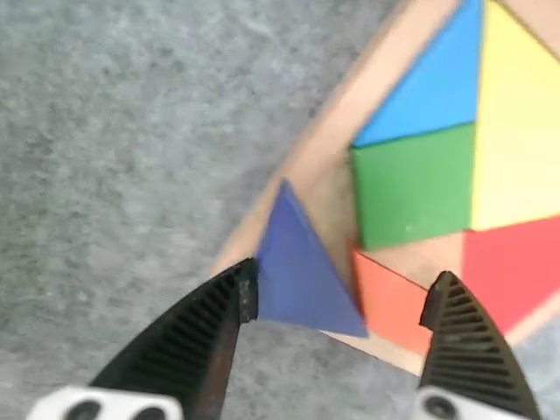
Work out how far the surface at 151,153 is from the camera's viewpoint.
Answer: 4.7 inches
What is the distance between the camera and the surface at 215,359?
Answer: 3.6 inches
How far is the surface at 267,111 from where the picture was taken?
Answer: 4.5 inches
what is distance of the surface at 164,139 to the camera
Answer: 4.6 inches
